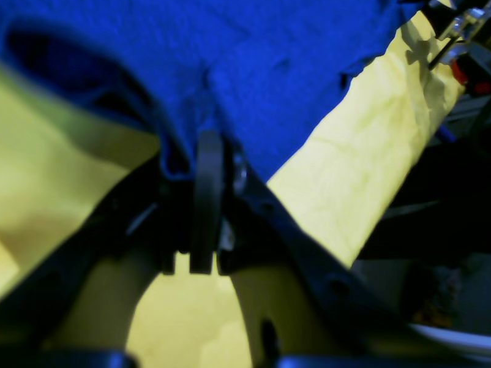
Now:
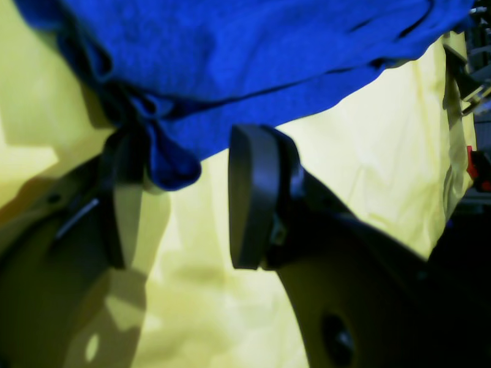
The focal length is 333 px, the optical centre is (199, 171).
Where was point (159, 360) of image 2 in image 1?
hidden
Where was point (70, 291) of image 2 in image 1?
on the gripper
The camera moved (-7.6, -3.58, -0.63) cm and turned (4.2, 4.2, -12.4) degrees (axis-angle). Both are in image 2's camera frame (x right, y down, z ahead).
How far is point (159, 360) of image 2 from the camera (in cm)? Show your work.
In image 1: hidden, so can't triangulate
Depth by eye ≈ 14.0 cm
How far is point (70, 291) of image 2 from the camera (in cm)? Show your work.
In image 1: it moves with the camera, so can't triangulate
Depth by eye ≈ 8.0 cm
